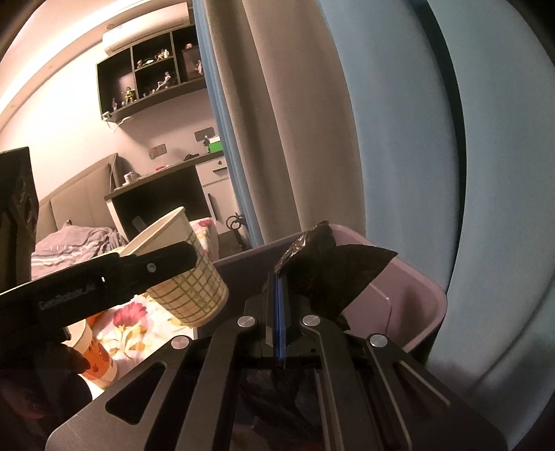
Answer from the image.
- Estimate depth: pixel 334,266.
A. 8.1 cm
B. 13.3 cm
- B. 13.3 cm
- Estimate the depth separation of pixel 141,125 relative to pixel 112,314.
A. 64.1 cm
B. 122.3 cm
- B. 122.3 cm
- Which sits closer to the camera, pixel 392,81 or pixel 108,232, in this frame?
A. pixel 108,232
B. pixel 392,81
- B. pixel 392,81
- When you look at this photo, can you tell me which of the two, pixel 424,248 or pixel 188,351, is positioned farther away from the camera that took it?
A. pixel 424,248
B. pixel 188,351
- A. pixel 424,248
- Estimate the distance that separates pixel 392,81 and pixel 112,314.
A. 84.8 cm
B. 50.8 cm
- B. 50.8 cm
